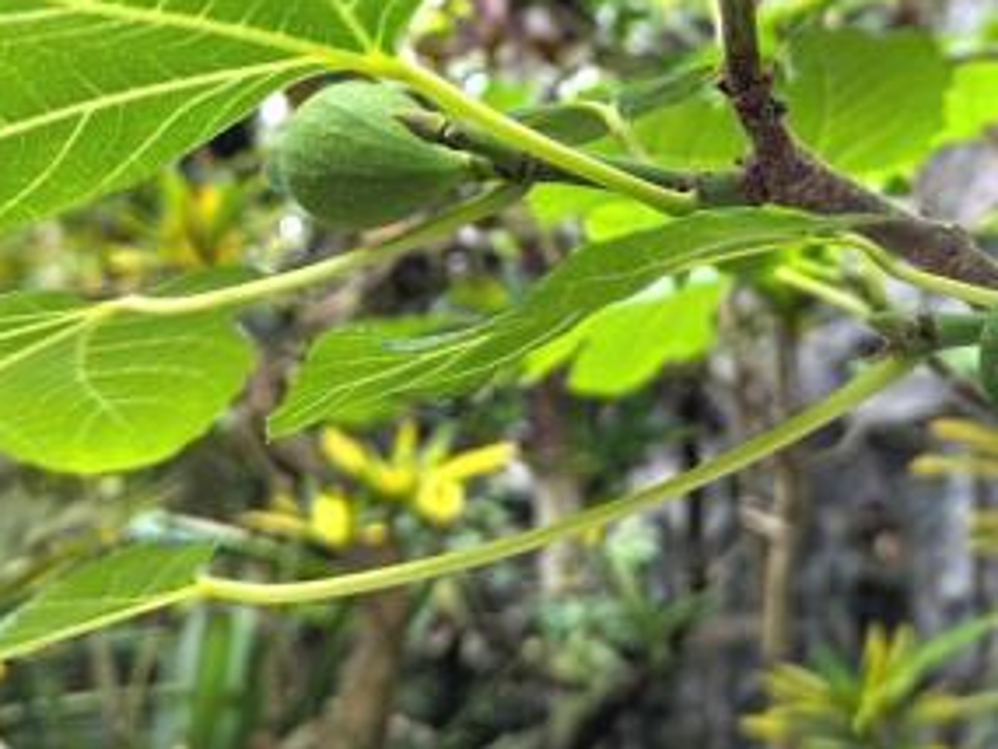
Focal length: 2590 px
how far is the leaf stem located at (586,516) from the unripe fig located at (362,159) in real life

~91 mm

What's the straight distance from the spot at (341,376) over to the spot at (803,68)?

~209 mm

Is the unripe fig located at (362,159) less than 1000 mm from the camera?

Yep

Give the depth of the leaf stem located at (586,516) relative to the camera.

~517 mm

